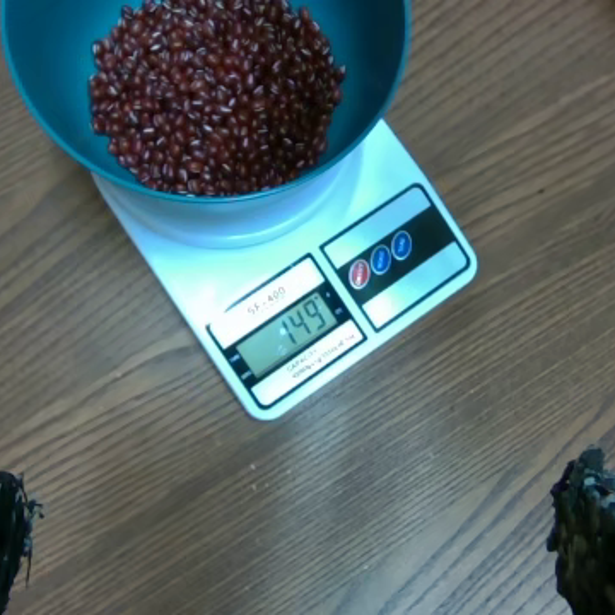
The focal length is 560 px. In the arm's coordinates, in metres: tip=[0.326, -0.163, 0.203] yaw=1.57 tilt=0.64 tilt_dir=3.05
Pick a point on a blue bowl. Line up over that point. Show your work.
Blue bowl: at (29, 50)
Where the gripper would land: (268, 441)
Offset right in the picture ≈ -0.105 m
Offset up in the picture ≈ 0.161 m
Picture right, in the arm's axes = (cos(yaw), sin(yaw)) = (cos(1.57), sin(1.57)) = (0.001, 1.000)
Picture up, in the arm's axes = (-sin(yaw), cos(yaw)) = (-1.000, 0.001)
Move = offset right × picture right + offset up × picture up = -0.105 × (0.001, 1.000) + 0.161 × (-1.000, 0.001) = (-0.161, -0.105) m
New position = tip + move = (0.326, -0.163) + (-0.161, -0.105) = (0.165, -0.268) m
Length of the move = √((-0.161)² + (-0.105)²) = 0.192 m
Lined up to begin with (within 0.02 m)? 0.192 ≥ 0.02, so no
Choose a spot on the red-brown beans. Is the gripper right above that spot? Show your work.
Red-brown beans: at (210, 94)
Where the gripper would land: (268, 441)
Offset right in the picture ≈ -0.032 m
Offset up in the picture ≈ 0.163 m
Picture right, in the arm's axes = (cos(yaw), sin(yaw)) = (cos(1.57), sin(1.57)) = (0.001, 1.000)
Picture up, in the arm's axes = (-sin(yaw), cos(yaw)) = (-1.000, 0.001)
Move = offset right × picture right + offset up × picture up = -0.032 × (0.001, 1.000) + 0.163 × (-1.000, 0.001) = (-0.163, -0.032) m
New position = tip + move = (0.326, -0.163) + (-0.163, -0.032) = (0.163, -0.195) m
Length of the move = √((-0.163)² + (-0.032)²) = 0.166 m
Lined up (within 0.02 m)? 0.166 ≥ 0.02, so no
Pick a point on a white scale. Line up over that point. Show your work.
White scale: at (414, 180)
Where the gripper would land: (268, 441)
Offset right in the picture ≈ 0.076 m
Offset up in the picture ≈ 0.142 m
Picture right, in the arm's axes = (cos(yaw), sin(yaw)) = (cos(1.57), sin(1.57)) = (0.001, 1.000)
Picture up, in the arm's axes = (-sin(yaw), cos(yaw)) = (-1.000, 0.001)
Move = offset right × picture right + offset up × picture up = 0.076 × (0.001, 1.000) + 0.142 × (-1.000, 0.001) = (-0.142, 0.076) m
New position = tip + move = (0.326, -0.163) + (-0.142, 0.076) = (0.184, -0.087) m
Length of the move = √((-0.142)² + 0.076²) = 0.161 m
Lined up to begin with (within 0.02 m)? 0.161 ≥ 0.02, so no
